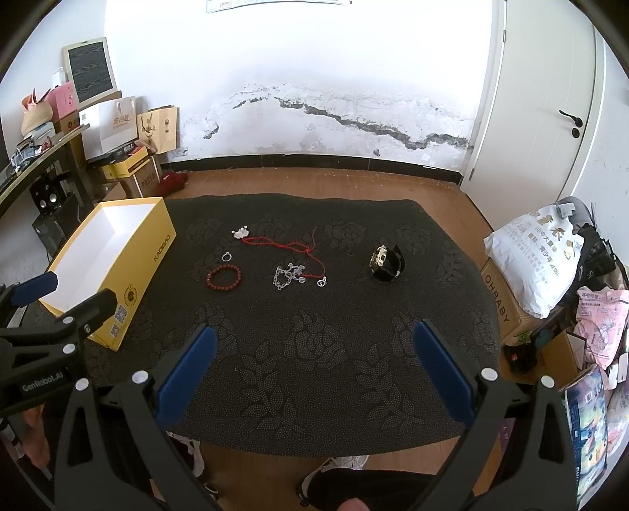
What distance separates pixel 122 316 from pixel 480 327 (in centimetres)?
65.2

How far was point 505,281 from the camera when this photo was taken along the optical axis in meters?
0.721

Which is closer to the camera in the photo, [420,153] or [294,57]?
[294,57]

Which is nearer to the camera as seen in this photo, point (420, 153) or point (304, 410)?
point (304, 410)

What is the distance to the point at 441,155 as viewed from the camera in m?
1.585

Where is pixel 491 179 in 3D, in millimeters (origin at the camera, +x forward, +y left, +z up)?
(1297, -1229, 545)

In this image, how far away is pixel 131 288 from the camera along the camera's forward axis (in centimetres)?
34.1

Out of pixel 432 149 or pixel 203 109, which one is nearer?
pixel 203 109

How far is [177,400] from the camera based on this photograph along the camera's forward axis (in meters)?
0.065

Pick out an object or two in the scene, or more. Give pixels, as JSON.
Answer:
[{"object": "white sack", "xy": [539, 260]}]

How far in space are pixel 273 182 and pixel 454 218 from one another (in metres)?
1.231

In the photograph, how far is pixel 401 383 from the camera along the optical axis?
304 mm

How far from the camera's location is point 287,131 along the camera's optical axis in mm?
1515

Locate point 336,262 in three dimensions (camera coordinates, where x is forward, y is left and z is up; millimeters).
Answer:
(463, -39, -10)

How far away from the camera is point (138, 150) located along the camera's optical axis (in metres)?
1.112

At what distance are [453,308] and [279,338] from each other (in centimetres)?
31.8

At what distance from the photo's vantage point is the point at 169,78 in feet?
3.624

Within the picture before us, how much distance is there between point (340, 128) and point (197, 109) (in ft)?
3.431
